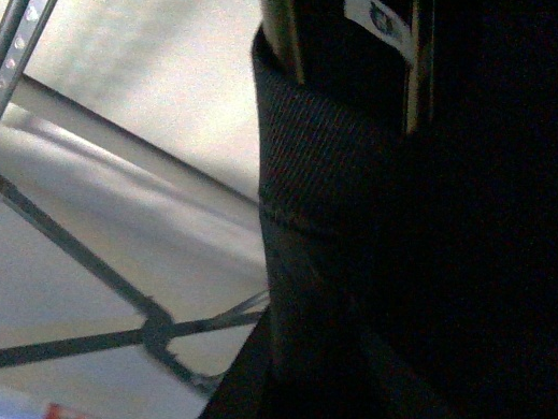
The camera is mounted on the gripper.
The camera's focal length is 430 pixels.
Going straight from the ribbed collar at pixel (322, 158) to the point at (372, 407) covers 40 millimeters.
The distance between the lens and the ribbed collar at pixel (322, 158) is 67 millimeters.
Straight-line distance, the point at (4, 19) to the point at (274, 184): 819 millimeters.
